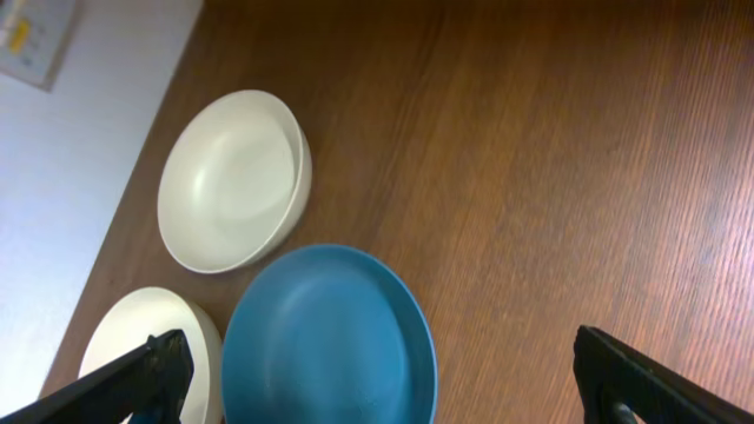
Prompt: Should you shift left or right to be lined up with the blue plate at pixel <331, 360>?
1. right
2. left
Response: 2. left

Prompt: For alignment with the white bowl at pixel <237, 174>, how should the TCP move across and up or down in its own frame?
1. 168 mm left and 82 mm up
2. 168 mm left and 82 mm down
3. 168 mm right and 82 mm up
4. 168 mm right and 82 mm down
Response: 2. 168 mm left and 82 mm down

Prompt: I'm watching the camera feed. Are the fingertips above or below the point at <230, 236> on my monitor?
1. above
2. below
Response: 2. below

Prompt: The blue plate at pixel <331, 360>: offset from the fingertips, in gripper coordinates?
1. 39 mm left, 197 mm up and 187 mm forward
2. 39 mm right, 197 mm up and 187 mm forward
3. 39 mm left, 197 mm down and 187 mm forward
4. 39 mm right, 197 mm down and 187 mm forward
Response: 3. 39 mm left, 197 mm down and 187 mm forward

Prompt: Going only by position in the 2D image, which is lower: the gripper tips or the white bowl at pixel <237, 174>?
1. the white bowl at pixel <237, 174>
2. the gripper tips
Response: 2. the gripper tips

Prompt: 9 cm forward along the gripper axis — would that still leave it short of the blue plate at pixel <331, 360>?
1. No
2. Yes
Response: 2. Yes

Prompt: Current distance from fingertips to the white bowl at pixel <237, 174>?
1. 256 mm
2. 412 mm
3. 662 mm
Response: 2. 412 mm

